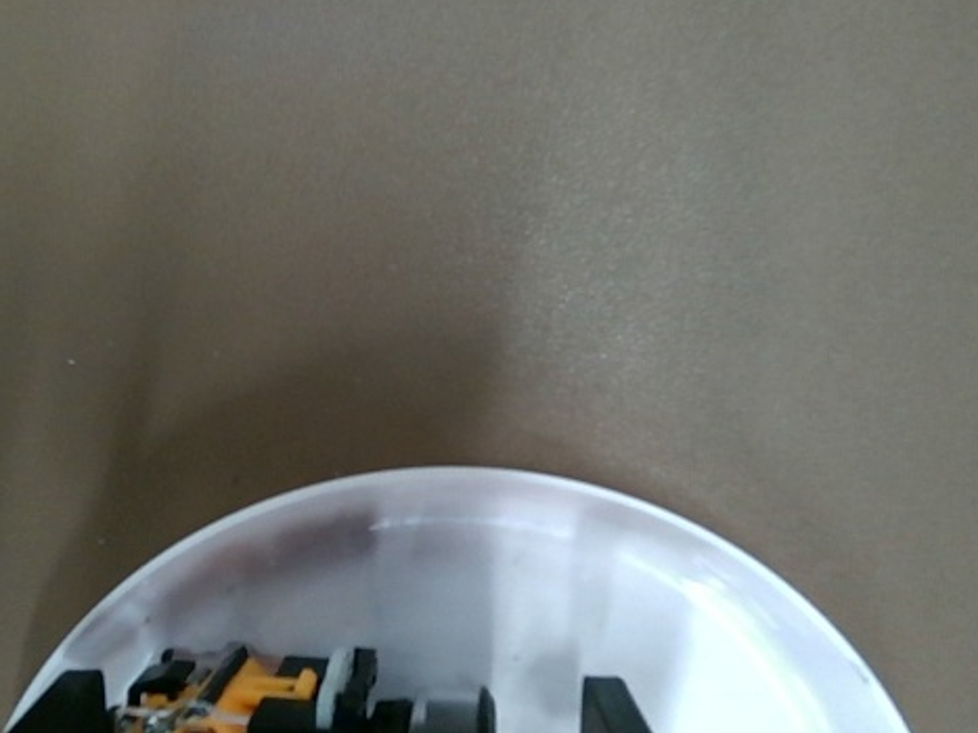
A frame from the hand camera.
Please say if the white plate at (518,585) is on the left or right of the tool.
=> Right
